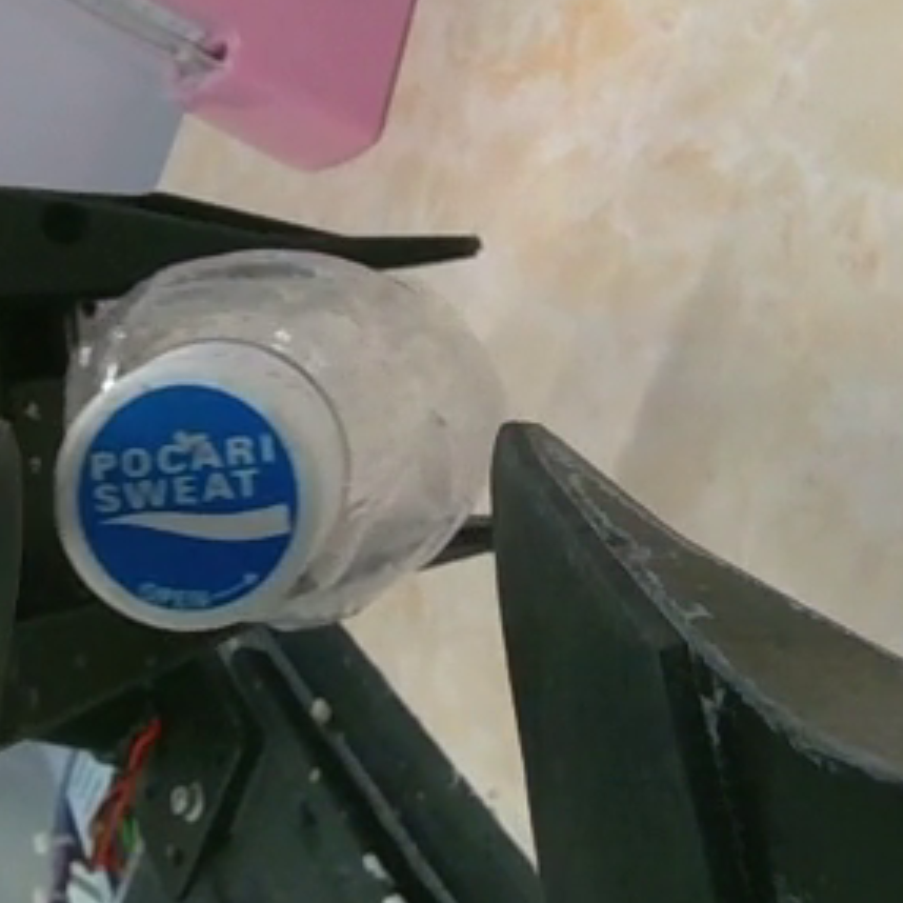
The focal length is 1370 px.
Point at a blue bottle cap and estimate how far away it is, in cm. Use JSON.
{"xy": [206, 459], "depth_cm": 14.5}
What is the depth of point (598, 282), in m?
0.39
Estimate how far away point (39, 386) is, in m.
0.25
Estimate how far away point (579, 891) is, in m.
0.10
